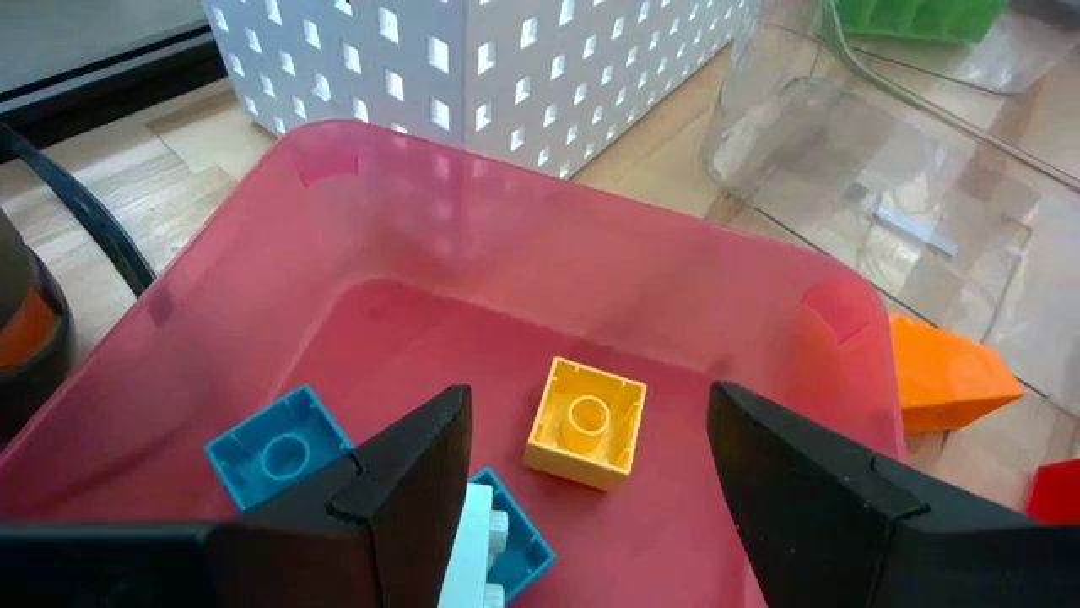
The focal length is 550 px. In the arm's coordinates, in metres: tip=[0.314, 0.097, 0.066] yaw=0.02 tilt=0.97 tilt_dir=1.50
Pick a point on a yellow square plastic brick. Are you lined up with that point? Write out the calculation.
Yellow square plastic brick: at (583, 436)
Going straight down, the gripper lands at: (542, 512)
Gap right in the image: about 0.009 m
Gap up in the image: about 0.017 m
Image right, in the arm's axes = (cos(yaw), sin(yaw)) = (cos(0.02), sin(0.02)) = (1.000, 0.020)
Image up, in the arm's axes = (-sin(yaw), cos(yaw)) = (-0.020, 1.000)
Move = gap right * image right + gap up * image up = 0.009 * (1.000, 0.020) + 0.017 * (-0.020, 1.000) = (0.009, 0.017) m
Goal = tip + move = (0.314, 0.097) + (0.009, 0.017) = (0.323, 0.114) m
Length of the move = sqrt(0.009^2 + 0.017^2) = 0.019 m
Lined up (within 0.02 m)? 0.019 < 0.02, so yes
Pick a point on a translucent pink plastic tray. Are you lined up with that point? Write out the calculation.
Translucent pink plastic tray: at (399, 269)
Going straight down, the gripper lands at: (542, 512)
Gap right in the image: about -0.058 m
Gap up in the image: about 0.089 m
Image right, in the arm's axes = (cos(yaw), sin(yaw)) = (cos(0.02), sin(0.02)) = (1.000, 0.020)
Image up, in the arm's axes = (-sin(yaw), cos(yaw)) = (-0.020, 1.000)
Move = gap right * image right + gap up * image up = -0.058 * (1.000, 0.020) + 0.089 * (-0.020, 1.000) = (-0.060, 0.088) m
Goal = tip + move = (0.314, 0.097) + (-0.060, 0.088) = (0.254, 0.185) m
Length of the move = sqrt((-0.060)^2 + 0.088^2) = 0.107 m
Lined up (within 0.02 m)? 0.107 >= 0.02, so no
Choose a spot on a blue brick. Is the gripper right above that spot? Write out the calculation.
Blue brick: at (291, 439)
Going straight down, the gripper lands at: (542, 512)
Gap right in the image: about -0.076 m
Gap up in the image: about 0.012 m
Image right, in the arm's axes = (cos(yaw), sin(yaw)) = (cos(0.02), sin(0.02)) = (1.000, 0.020)
Image up, in the arm's axes = (-sin(yaw), cos(yaw)) = (-0.020, 1.000)
Move = gap right * image right + gap up * image up = -0.076 * (1.000, 0.020) + 0.012 * (-0.020, 1.000) = (-0.076, 0.010) m
Goal = tip + move = (0.314, 0.097) + (-0.076, 0.010) = (0.238, 0.107) m
Length of the move = sqrt((-0.076)^2 + 0.010^2) = 0.077 m
Lined up (within 0.02 m)? 0.077 >= 0.02, so no
